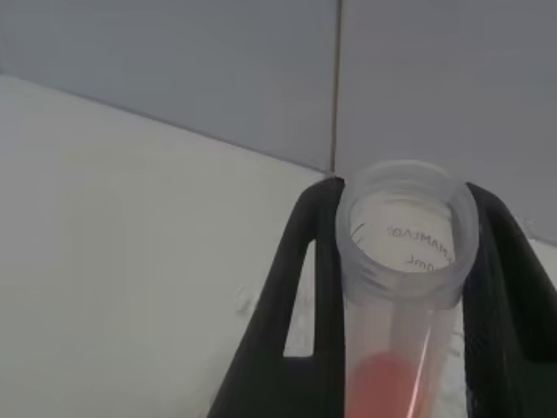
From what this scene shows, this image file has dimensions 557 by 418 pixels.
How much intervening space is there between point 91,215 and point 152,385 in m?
0.158

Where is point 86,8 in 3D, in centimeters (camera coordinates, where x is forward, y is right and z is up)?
(46.6, -16.1, 17.1)

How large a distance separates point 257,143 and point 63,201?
0.158 meters

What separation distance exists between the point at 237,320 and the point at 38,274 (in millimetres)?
135

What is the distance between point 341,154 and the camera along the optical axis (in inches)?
16.36

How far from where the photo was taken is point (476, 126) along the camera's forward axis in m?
0.342

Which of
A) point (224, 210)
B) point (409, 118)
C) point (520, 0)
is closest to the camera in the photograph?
point (520, 0)

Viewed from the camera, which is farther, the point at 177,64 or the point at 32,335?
the point at 177,64

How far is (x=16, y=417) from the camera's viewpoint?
276 millimetres

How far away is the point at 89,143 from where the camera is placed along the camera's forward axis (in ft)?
1.539

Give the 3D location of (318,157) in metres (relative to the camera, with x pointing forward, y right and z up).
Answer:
(0.429, 0.035, 0.043)

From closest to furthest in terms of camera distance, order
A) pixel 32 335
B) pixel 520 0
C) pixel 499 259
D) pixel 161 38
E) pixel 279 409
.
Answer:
pixel 279 409, pixel 499 259, pixel 520 0, pixel 32 335, pixel 161 38

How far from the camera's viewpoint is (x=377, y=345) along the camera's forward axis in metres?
0.112

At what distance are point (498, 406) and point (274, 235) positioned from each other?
303mm

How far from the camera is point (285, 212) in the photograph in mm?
394

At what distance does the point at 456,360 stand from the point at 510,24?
8.13 inches

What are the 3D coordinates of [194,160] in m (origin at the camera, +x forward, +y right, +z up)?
(0.448, -0.068, 0.041)

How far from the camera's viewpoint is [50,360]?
11.84 inches

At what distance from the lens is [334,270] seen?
99 mm

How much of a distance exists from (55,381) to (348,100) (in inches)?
10.35

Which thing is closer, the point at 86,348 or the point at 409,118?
the point at 86,348

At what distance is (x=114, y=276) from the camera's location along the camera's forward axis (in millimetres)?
348
